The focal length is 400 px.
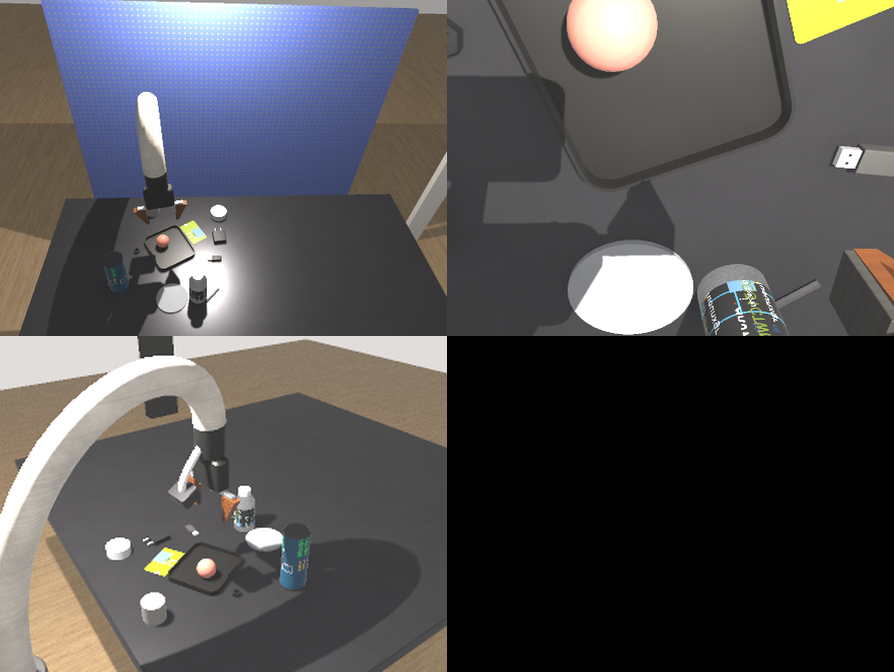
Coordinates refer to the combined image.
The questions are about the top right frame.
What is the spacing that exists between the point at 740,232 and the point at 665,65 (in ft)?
0.412

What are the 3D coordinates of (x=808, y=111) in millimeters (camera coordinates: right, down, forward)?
(77, -32, 233)

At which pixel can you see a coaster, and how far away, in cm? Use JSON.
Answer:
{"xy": [631, 286], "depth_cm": 28.1}

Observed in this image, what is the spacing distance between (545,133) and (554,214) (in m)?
0.056

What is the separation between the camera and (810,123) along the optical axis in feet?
0.777

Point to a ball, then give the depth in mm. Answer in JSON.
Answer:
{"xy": [611, 23], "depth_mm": 156}

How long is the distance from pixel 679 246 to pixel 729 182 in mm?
58

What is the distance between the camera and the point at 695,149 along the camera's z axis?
9.19 inches

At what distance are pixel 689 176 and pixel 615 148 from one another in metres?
0.049

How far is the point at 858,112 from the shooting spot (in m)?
0.237

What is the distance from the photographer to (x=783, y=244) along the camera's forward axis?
0.923ft

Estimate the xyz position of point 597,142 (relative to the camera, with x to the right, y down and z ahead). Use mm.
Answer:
(-41, -14, 224)

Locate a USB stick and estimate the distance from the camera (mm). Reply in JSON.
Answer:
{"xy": [874, 159], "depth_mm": 243}

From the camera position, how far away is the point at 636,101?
0.214m

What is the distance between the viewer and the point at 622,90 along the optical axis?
21.0 cm

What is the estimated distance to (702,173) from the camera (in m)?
0.246

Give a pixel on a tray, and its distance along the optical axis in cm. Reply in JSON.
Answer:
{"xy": [695, 55], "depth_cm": 20.6}

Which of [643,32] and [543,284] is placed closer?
[643,32]

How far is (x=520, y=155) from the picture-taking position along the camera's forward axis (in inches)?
8.87
